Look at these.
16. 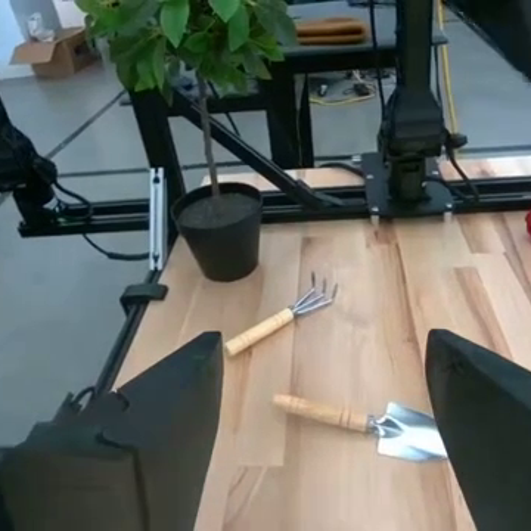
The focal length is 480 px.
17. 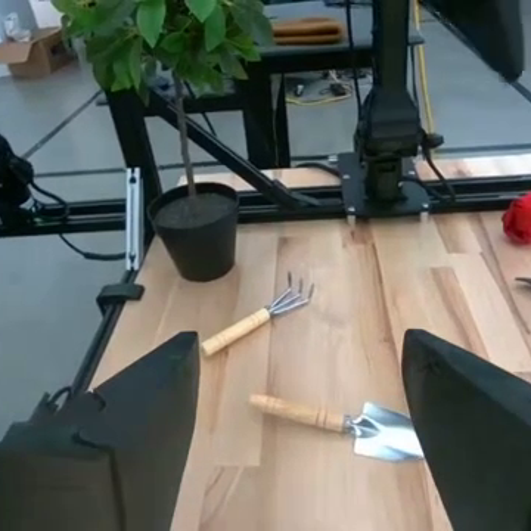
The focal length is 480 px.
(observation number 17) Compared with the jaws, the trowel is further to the right in the image.
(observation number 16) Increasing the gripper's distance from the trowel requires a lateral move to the left.
